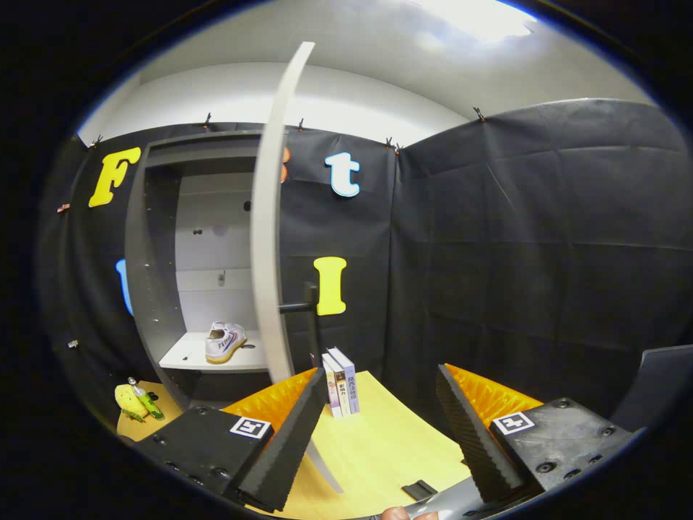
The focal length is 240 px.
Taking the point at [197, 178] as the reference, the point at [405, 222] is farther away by 50.8 centimeters.
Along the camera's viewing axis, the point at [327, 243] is 112.5 centimeters out.
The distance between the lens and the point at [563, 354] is 42.8 centimeters.
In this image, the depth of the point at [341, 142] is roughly 114.9 centimeters.
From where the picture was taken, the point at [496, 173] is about 67.5 centimeters away.
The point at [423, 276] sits 105.3 centimeters from the camera.
